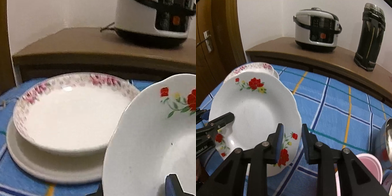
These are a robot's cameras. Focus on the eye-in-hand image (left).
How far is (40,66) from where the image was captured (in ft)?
1.379

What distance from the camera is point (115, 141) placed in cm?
10.3

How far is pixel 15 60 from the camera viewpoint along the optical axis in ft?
1.355

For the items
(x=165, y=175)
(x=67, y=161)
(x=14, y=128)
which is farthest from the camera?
(x=14, y=128)

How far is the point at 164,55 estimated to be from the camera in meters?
0.379

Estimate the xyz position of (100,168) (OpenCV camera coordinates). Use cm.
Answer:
(0.1, 7.2, 17.4)

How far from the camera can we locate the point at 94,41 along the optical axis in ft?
1.575

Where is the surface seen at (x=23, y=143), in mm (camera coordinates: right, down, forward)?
(-97, 53, 209)

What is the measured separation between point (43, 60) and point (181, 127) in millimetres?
358

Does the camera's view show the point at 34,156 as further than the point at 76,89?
No

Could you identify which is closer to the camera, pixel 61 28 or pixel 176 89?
pixel 176 89

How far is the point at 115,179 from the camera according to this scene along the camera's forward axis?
0.092 meters

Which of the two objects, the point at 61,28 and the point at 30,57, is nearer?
the point at 30,57

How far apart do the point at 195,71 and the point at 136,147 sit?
327 millimetres

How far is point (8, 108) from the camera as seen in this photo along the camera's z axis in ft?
0.914

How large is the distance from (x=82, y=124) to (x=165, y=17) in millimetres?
322

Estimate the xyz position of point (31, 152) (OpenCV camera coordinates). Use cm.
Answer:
(-8.2, 6.0, 19.7)

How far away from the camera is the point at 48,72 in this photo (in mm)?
422

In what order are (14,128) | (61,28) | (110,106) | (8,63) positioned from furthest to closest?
(61,28) → (8,63) → (110,106) → (14,128)

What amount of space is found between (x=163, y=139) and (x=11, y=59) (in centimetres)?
40.9

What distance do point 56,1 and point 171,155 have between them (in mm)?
665

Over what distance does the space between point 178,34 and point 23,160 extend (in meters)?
0.433

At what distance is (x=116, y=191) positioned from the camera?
8.9 cm
